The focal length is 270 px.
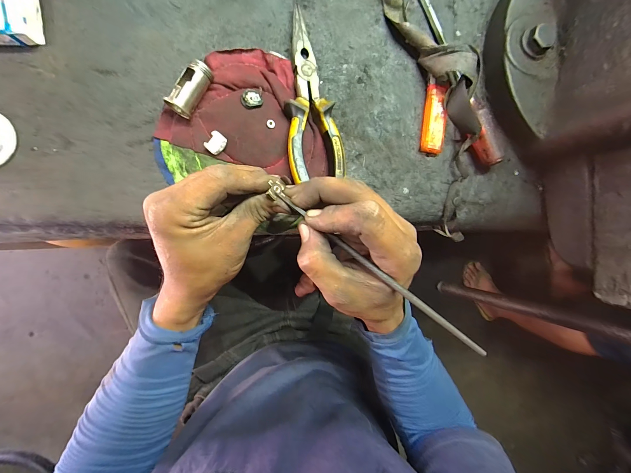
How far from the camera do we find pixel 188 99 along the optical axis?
0.778 ft

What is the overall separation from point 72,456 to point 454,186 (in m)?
0.461

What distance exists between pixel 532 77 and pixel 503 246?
138.3cm

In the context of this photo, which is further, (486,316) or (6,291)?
(486,316)

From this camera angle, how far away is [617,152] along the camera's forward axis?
0.788 ft

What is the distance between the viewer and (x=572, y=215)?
27.7 cm

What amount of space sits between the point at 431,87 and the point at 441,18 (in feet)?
0.280

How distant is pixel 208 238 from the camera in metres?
0.202

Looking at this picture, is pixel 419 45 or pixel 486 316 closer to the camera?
pixel 419 45

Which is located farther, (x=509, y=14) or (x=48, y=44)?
(x=509, y=14)

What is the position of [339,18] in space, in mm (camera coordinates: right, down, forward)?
(25, -224, 277)

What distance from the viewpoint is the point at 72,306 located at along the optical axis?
1016mm

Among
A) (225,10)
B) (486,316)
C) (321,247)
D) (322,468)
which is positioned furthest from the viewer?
(486,316)

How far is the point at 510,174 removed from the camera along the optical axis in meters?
0.308

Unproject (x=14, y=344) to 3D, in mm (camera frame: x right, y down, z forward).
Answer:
(-1066, 383, 954)

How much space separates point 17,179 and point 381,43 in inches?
14.60

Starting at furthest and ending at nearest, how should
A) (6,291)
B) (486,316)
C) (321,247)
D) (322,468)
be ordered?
(486,316) → (6,291) → (322,468) → (321,247)

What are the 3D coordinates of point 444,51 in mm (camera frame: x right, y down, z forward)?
(126, -180, 263)

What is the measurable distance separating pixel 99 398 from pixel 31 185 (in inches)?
8.13

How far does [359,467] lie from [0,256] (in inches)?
54.57

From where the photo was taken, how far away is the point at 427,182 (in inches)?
11.50

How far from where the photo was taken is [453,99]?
0.271 metres

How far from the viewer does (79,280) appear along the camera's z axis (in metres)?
1.023
